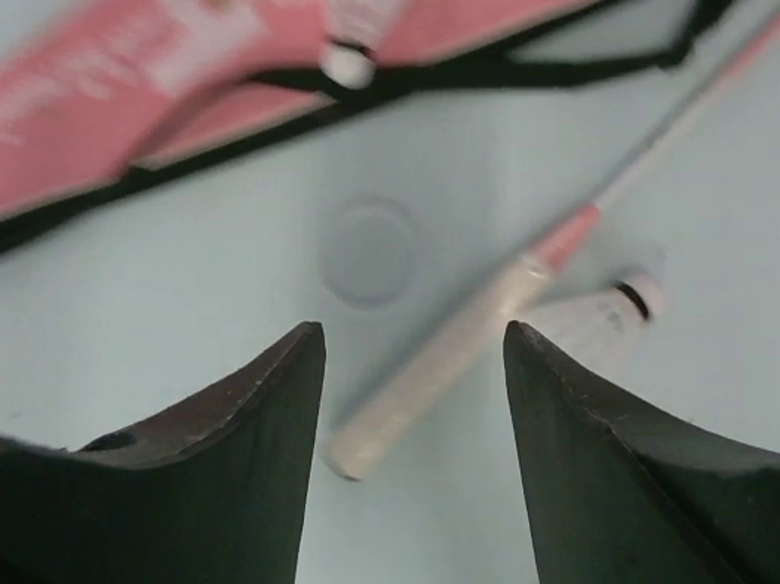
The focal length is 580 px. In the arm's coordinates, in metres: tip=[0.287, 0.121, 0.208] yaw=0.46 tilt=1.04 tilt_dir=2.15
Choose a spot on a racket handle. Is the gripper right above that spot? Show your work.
Racket handle: at (359, 445)
Where the gripper would land: (481, 344)
Gap right in the image ≈ -0.069 m
Gap up in the image ≈ -0.056 m
Image right, in the arm's axes = (cos(yaw), sin(yaw)) = (cos(0.46), sin(0.46)) = (0.896, 0.444)
Image up, in the arm's axes = (-sin(yaw), cos(yaw)) = (-0.444, 0.896)
Move = gap right × image right + gap up × image up = -0.069 × (0.896, 0.444) + (-0.056) × (-0.444, 0.896) = (-0.037, -0.081) m
New position = tip + move = (0.287, 0.121) + (-0.037, -0.081) = (0.250, 0.040) m
Length of the move = √((-0.037)² + (-0.081)²) = 0.089 m
Lined up (within 0.02 m)? 0.089 ≥ 0.02, so no
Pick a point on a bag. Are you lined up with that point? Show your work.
Bag: at (267, 25)
Where the gripper would land: (481, 344)
Gap right in the image ≈ -0.133 m
Gap up in the image ≈ 0.205 m
Image right, in the arm's axes = (cos(yaw), sin(yaw)) = (cos(0.46), sin(0.46)) = (0.896, 0.444)
Image up, in the arm's axes = (-sin(yaw), cos(yaw)) = (-0.444, 0.896)
Move = gap right × image right + gap up × image up = -0.133 × (0.896, 0.444) + 0.205 × (-0.444, 0.896) = (-0.210, 0.125) m
New position = tip + move = (0.287, 0.121) + (-0.210, 0.125) = (0.077, 0.246) m
Length of the move = √((-0.210)² + 0.125²) = 0.244 m
Lined up (within 0.02 m)? 0.244 ≥ 0.02, so no
